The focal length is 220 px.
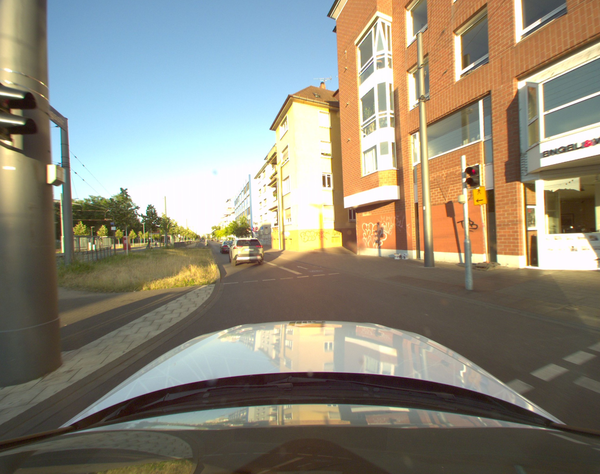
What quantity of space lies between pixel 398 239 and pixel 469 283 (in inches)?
267

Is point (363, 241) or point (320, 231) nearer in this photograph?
point (363, 241)

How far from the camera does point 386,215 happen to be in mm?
13391

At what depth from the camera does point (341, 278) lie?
8115 mm

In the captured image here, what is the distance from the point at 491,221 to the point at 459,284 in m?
3.88

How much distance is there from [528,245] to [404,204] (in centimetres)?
529

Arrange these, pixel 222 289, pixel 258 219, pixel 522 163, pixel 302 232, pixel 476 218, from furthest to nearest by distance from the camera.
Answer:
1. pixel 258 219
2. pixel 302 232
3. pixel 476 218
4. pixel 522 163
5. pixel 222 289

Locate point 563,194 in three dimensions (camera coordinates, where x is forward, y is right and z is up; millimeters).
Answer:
(12266, 14159, 2221)

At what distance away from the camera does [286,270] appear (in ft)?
34.4

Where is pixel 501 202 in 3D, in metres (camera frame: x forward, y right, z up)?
(8.20, 7.19, 1.19)

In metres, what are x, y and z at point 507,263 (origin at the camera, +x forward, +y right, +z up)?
(8.08, 7.33, -1.00)

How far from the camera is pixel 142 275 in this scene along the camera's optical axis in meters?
9.31

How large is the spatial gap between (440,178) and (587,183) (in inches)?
208

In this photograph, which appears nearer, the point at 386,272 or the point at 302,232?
the point at 386,272

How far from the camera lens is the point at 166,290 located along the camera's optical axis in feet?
22.8

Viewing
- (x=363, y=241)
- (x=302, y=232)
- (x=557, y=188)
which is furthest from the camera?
(x=302, y=232)

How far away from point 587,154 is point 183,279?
41.9ft

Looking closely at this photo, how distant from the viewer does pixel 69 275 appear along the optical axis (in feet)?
35.1

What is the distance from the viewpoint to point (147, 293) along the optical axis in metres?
6.51

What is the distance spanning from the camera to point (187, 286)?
7414mm

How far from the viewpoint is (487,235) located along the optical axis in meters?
8.81

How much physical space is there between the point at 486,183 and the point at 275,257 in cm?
1425

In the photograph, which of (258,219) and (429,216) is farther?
(258,219)
